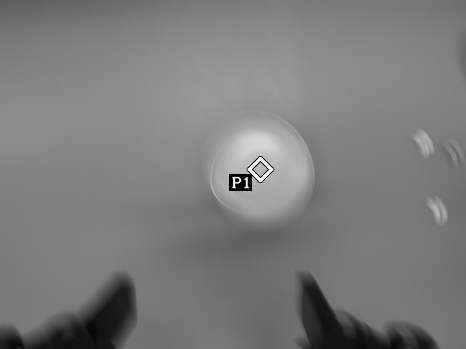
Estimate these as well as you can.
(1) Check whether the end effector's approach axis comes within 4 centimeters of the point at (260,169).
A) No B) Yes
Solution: A) No
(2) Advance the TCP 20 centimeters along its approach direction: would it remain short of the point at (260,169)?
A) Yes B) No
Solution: A) Yes
